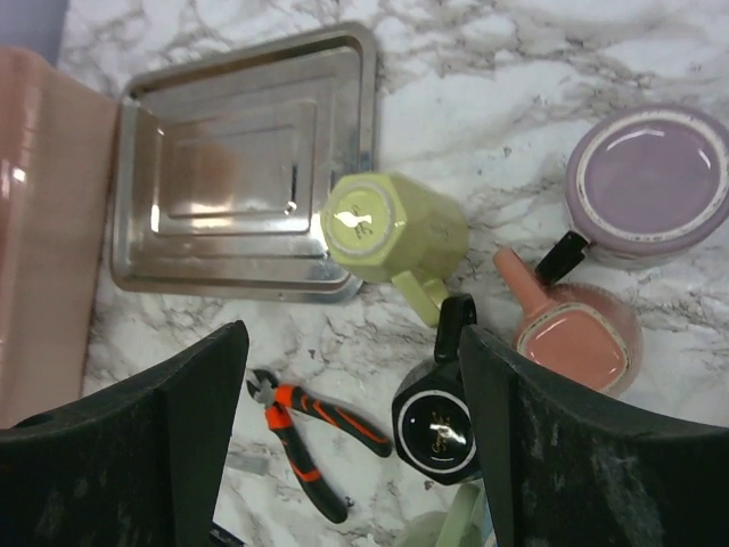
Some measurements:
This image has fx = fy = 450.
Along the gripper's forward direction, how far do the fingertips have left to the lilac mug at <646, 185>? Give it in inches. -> 4.1 in.
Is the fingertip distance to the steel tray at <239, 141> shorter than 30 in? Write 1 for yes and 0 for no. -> 1
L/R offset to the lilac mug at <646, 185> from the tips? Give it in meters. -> Right by 0.153 m.
